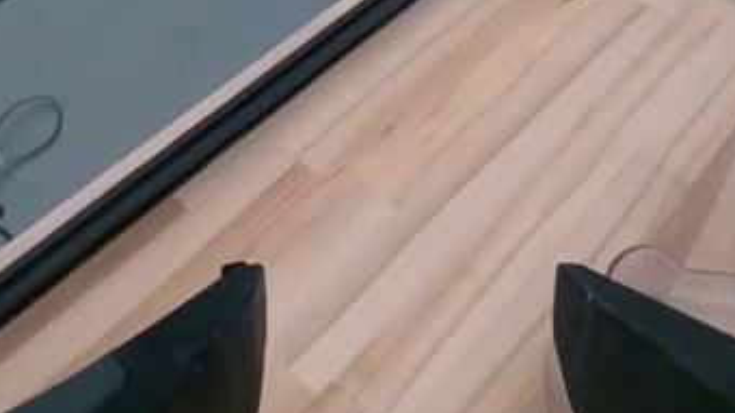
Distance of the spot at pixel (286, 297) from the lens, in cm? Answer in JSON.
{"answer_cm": 43.0}
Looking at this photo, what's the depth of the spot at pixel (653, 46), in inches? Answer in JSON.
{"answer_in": 22.4}
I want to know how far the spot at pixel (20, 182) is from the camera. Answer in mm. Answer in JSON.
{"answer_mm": 1336}
